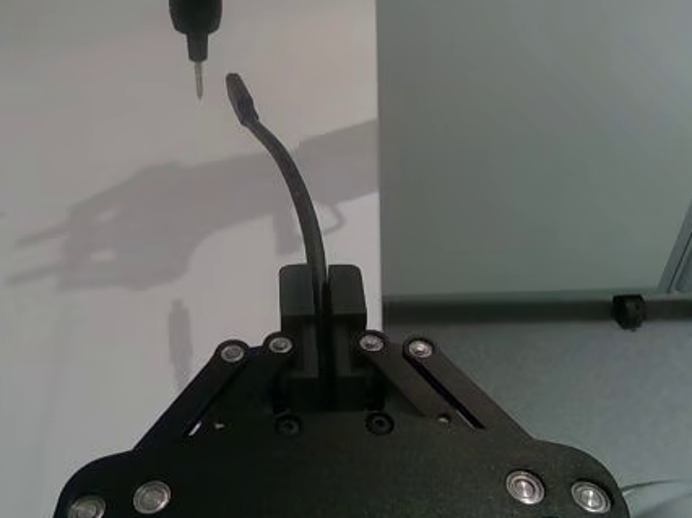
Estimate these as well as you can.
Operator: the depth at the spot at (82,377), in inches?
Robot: about 13.3in
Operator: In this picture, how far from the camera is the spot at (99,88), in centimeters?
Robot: about 58.5cm
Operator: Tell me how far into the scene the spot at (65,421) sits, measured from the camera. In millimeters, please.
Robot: about 317mm
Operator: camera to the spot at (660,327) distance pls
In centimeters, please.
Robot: about 134.9cm
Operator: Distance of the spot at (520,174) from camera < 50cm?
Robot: nope
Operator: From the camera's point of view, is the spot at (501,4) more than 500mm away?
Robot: yep
